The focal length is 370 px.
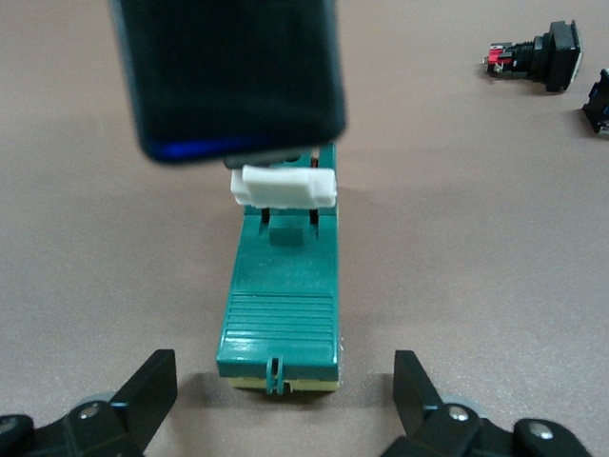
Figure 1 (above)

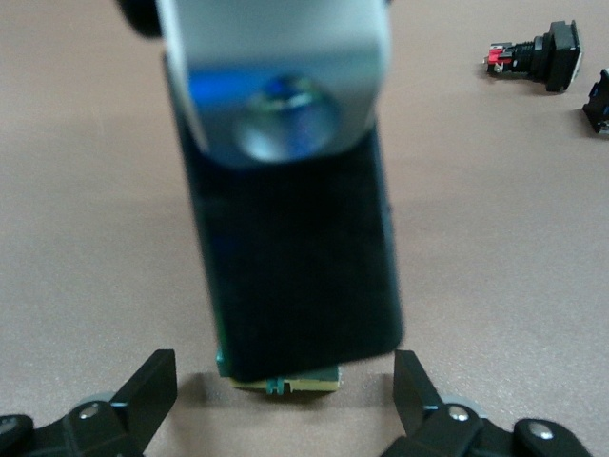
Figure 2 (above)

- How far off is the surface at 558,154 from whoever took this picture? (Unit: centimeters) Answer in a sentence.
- The estimated depth of the surface at 558,154 from the camera is 23.4 cm.
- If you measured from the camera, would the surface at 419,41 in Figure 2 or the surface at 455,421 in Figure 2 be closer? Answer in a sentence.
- Between the surface at 419,41 in Figure 2 and the surface at 455,421 in Figure 2, the lens is nearest to the surface at 455,421 in Figure 2.
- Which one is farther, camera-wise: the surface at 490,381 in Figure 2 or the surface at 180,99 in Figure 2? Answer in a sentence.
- Of the surface at 490,381 in Figure 2 and the surface at 180,99 in Figure 2, the more remote from the camera is the surface at 490,381 in Figure 2.
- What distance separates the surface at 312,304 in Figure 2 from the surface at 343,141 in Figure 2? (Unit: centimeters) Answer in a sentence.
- distance from the surface at 312,304 in Figure 2 to the surface at 343,141 in Figure 2 is roughly 3.8 cm
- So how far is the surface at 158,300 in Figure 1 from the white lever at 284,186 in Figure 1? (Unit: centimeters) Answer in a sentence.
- The direct distance between the surface at 158,300 in Figure 1 and the white lever at 284,186 in Figure 1 works out to 9.3 cm.
